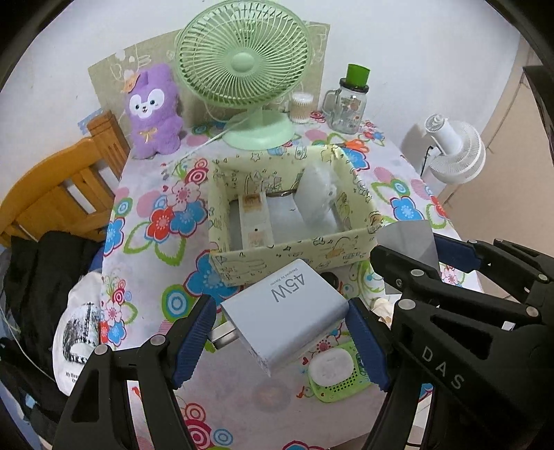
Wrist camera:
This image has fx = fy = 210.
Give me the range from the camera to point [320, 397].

209 mm

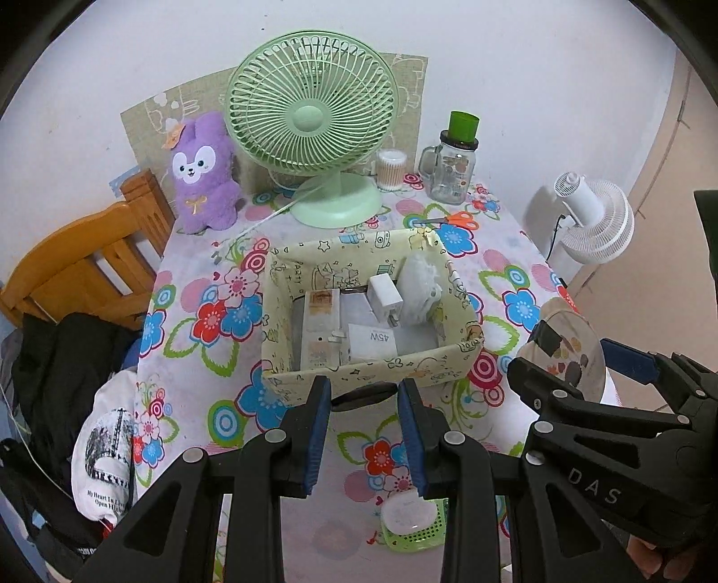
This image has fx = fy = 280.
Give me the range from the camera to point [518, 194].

692 mm

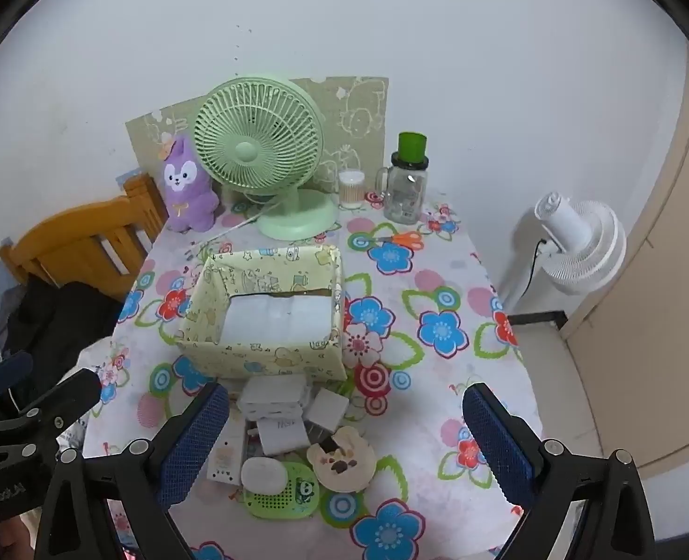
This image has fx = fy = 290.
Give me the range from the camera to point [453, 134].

577 mm

